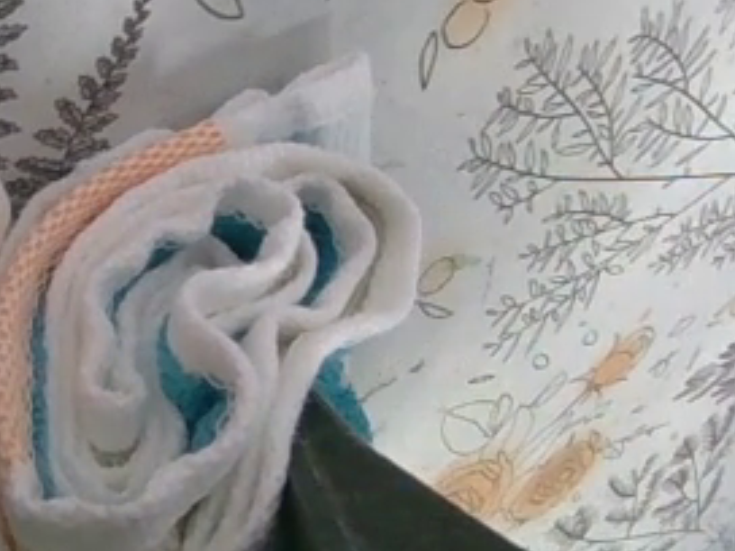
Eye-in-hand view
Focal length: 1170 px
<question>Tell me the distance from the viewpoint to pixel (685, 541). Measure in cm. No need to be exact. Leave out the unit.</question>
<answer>42</answer>
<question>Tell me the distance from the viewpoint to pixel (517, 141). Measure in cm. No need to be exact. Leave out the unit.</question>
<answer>20</answer>
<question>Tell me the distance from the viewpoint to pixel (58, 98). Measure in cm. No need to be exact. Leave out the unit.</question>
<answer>13</answer>
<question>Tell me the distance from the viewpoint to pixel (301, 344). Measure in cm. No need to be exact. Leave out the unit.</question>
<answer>12</answer>
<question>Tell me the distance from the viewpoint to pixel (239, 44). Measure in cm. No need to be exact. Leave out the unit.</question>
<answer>14</answer>
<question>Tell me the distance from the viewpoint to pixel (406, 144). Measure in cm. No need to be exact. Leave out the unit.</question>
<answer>18</answer>
